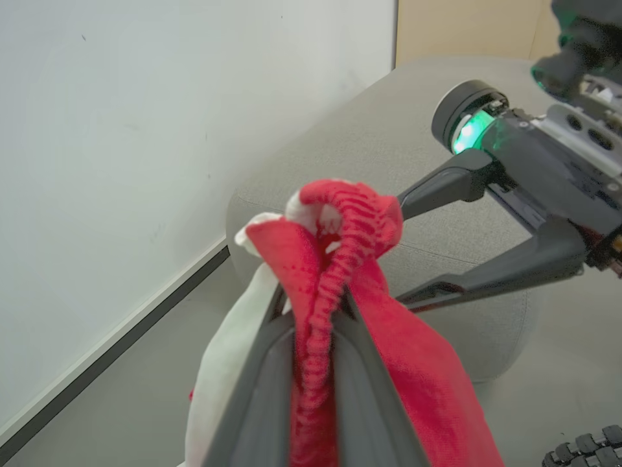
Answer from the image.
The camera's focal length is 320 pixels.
In this photo, of the spot at pixel 19,278 and the spot at pixel 591,95, the one closer to the camera is the spot at pixel 591,95.
In this image, the depth of the spot at pixel 130,276 is roughly 67.4 centimeters.
In camera coordinates, the spot at pixel 31,213 has a depth of 50.1 centimeters.
In this image, the depth of the spot at pixel 81,298 is roughly 60.0 centimeters.
Between the spot at pixel 79,74 and the spot at pixel 175,118, the one that comes first in depth is the spot at pixel 79,74.
